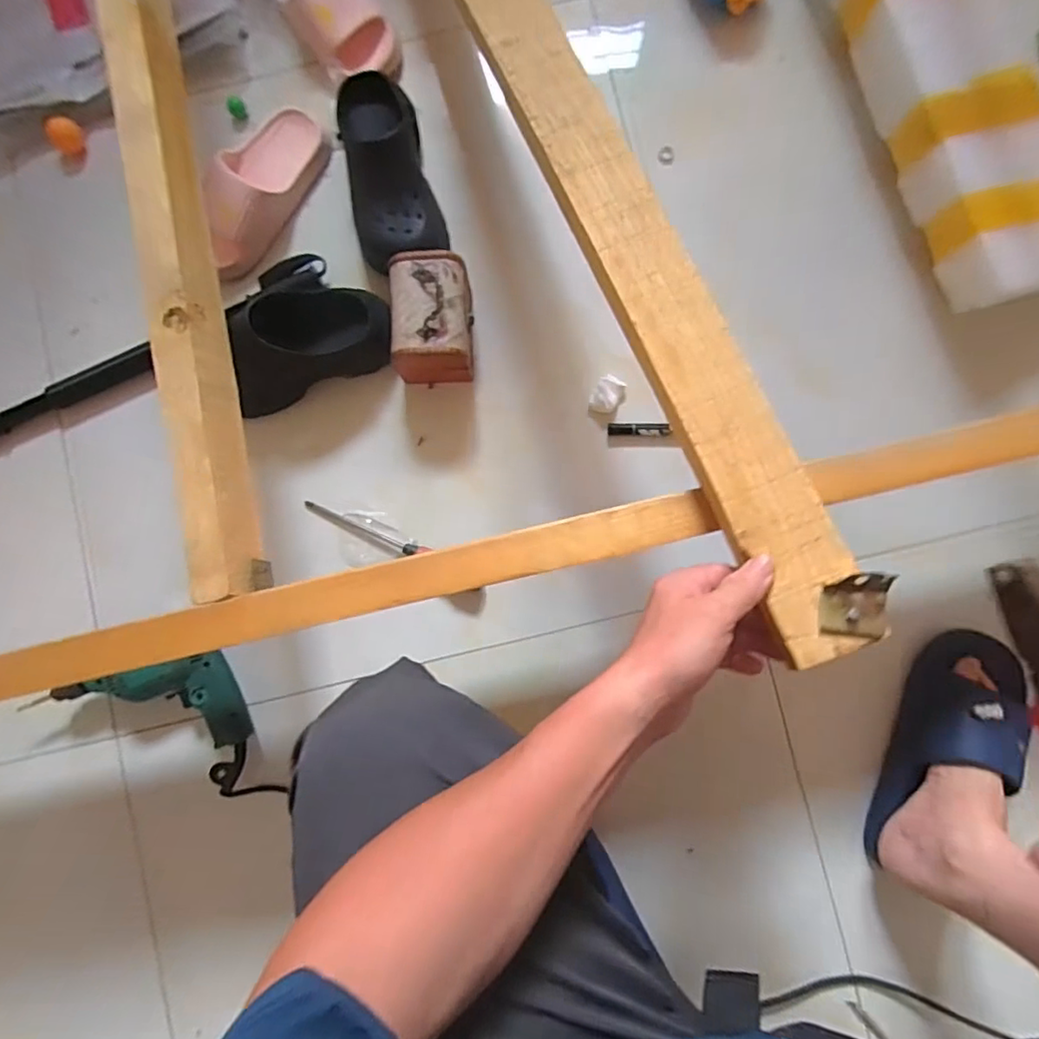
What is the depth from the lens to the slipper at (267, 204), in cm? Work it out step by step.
Edges: (321, 128), (218, 278)
True span across the line of sight: about 22.7 cm
Span in the image = sqrt((321 - 218)^2 + (278 - 128)^2) = 182 px
Focal length: about 590 px
Depth = focal length * true span / span in the image = 590 * 22.7 / 182 = 73.6 cm
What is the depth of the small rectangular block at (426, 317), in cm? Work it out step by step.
Edges: (428, 251), (433, 385)
True span across the line of sight: about 16.0 cm
Span in the image = sqrt((433 - 428)^2 + (385 - 251)^2) = 134 px
Depth = focal length * true span / span in the image = 590 * 16.0 / 134 = 70.4 cm
